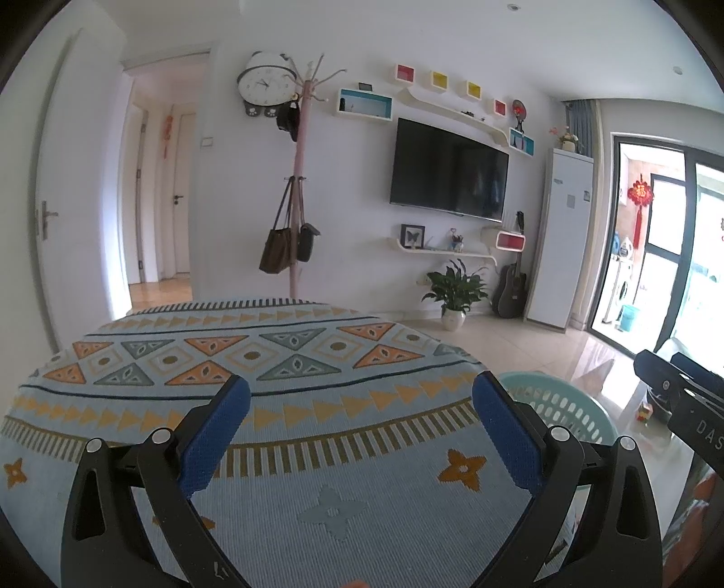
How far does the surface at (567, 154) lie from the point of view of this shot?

Looks like 1760 mm.

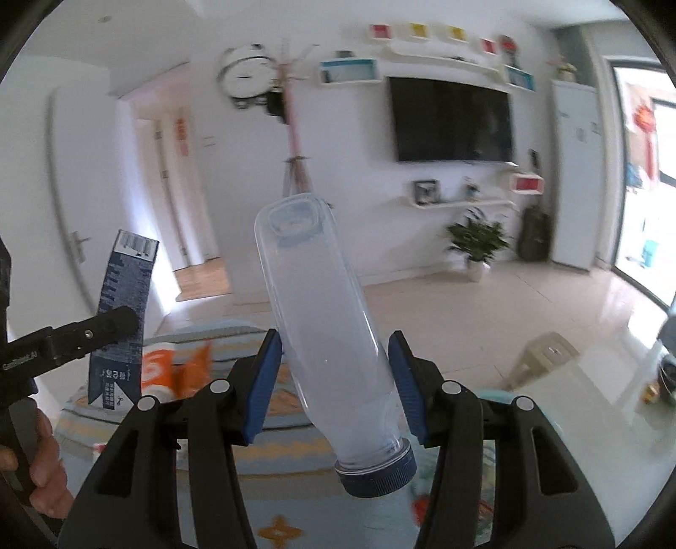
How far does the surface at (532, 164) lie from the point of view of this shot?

Looks like 1687 mm.

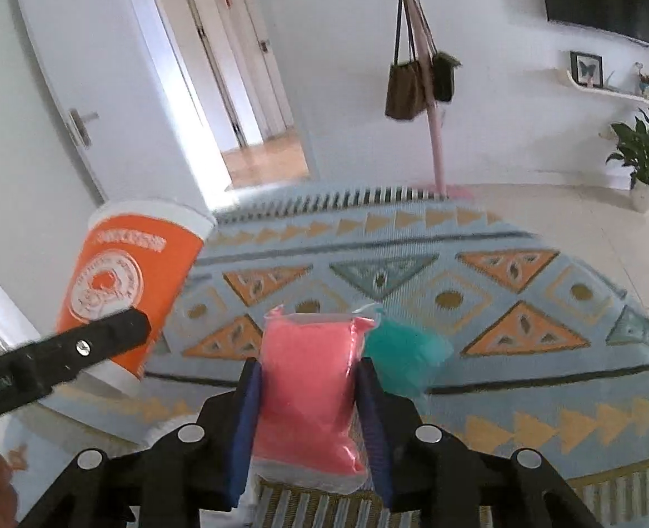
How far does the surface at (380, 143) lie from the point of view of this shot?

Looks like 1692 mm.

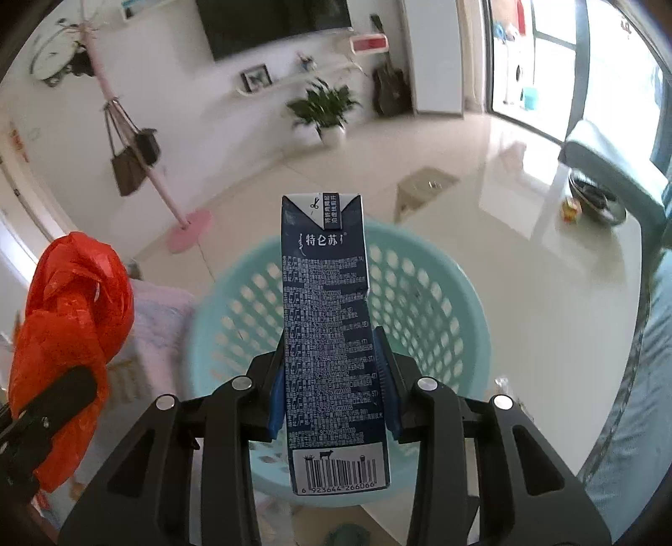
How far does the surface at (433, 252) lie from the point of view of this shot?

Looks like 233 mm.

